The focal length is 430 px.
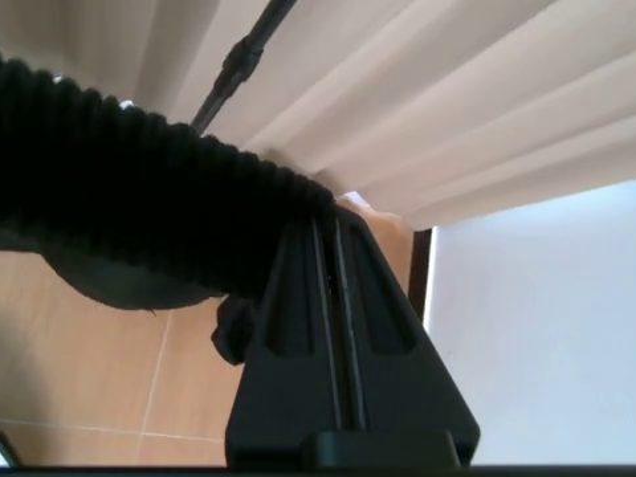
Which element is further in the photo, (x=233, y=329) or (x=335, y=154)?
(x=335, y=154)

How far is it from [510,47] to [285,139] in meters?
0.616

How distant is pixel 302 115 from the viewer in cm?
104.6

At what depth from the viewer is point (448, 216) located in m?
1.466

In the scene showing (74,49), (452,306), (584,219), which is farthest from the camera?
(452,306)

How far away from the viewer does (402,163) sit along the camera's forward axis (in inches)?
46.59

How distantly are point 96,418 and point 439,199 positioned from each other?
1152 mm

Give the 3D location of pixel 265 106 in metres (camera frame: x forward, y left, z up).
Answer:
(0.998, 0.121, 0.309)

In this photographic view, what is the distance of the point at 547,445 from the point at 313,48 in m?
1.043

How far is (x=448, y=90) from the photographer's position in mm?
851

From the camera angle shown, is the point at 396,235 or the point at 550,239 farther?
the point at 396,235

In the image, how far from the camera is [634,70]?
29.42 inches

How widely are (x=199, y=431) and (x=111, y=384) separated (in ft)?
0.887

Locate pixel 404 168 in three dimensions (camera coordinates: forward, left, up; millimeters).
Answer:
(1218, -243, 196)

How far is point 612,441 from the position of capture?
94.3 centimetres

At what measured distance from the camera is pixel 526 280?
3.942 feet

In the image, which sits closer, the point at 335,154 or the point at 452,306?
the point at 335,154

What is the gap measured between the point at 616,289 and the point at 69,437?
133.4 cm

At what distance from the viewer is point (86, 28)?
0.832m

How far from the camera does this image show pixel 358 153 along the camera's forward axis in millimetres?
1151

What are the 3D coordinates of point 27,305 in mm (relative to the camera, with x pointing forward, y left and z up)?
(998, 705, -162)

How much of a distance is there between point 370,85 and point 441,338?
2.850 ft

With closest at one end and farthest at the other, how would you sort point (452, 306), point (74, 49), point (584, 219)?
point (74, 49) → point (584, 219) → point (452, 306)
